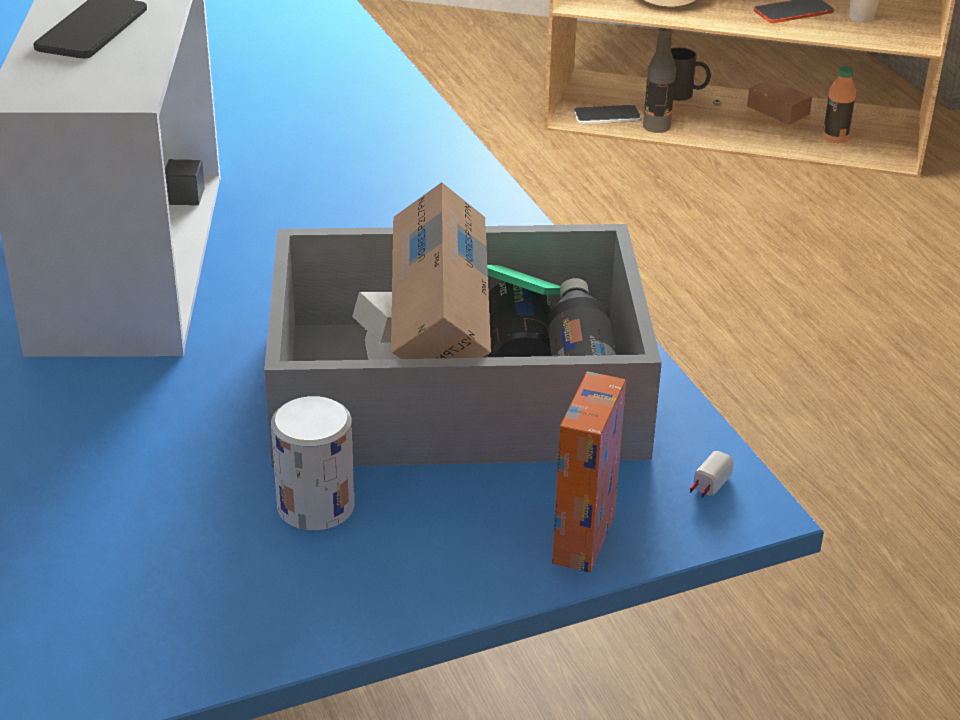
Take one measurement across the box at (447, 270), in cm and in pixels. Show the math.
Real size ≈ 9.6 cm
Edges: (392, 270), (487, 270)
Apparent size = 487 − 392 = 95 px
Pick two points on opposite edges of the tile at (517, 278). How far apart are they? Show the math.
Real size ≈ 8.1 cm
Edges: (487, 268), (559, 293)
Apparent size = √((559 − 487)² + (293 − 268)²) = 76 px
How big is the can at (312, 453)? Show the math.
Real size ≈ 12.6 cm
Edges: (310, 396), (315, 530)
Apparent size = √((315 − 310)² + (530 − 396)²) = 134 px
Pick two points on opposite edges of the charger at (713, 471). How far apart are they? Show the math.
Real size ≈ 4.6 cm
Edges: (698, 490), (728, 455)
Apparent size = √((728 − 698)² + (490 − 455)²) = 46 px
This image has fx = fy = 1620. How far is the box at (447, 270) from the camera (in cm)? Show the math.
Distance = focal length × real size / apparent size = 1620 × 9.6 / 95 = 163.7 cm
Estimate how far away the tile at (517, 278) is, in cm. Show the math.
Distance = focal length × real size / apparent size = 1620 × 8.1 / 76 = 172.7 cm
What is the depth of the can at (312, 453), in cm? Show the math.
Distance = focal length × real size / apparent size = 1620 × 12.6 / 134 = 152.3 cm
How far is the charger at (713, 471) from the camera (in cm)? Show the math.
Distance = focal length × real size / apparent size = 1620 × 4.6 / 46 = 162.0 cm
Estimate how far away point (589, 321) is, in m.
1.632
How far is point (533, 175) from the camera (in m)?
3.340
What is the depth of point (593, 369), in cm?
155.3
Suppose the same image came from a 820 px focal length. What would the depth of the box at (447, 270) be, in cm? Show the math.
Distance = focal length × real size / apparent size = 820 × 9.6 / 95 = 82.9 cm
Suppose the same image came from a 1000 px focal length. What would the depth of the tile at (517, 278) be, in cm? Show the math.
Distance = focal length × real size / apparent size = 1000 × 8.1 / 76 = 106.6 cm
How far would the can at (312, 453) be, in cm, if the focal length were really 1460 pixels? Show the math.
Distance = focal length × real size / apparent size = 1460 × 12.6 / 134 = 137.3 cm
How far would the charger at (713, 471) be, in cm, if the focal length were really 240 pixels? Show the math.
Distance = focal length × real size / apparent size = 240 × 4.6 / 46 = 24.0 cm
